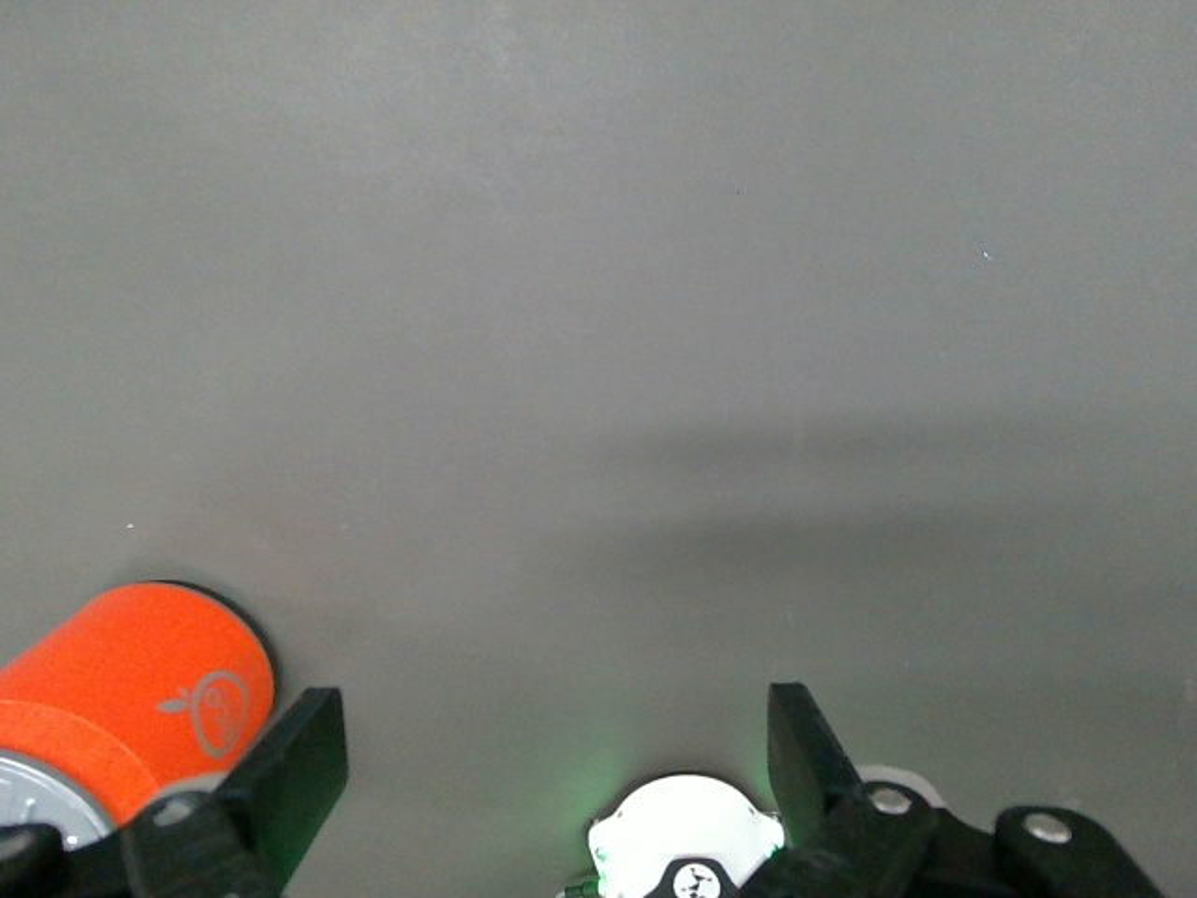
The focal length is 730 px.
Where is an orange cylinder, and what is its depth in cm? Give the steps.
Pixel: (146, 693)
Edge pixels: (44, 774), (244, 620)
Span in the image = sqrt((244 - 44)**2 + (774 - 620)**2) = 252 px
Actual span ~ 18.3 cm
Depth = focal length * actual span / span in the image = 730 * 18.3 / 252 = 53.0 cm
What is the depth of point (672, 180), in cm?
52.1
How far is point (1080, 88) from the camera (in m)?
0.499
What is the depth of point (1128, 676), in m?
0.643
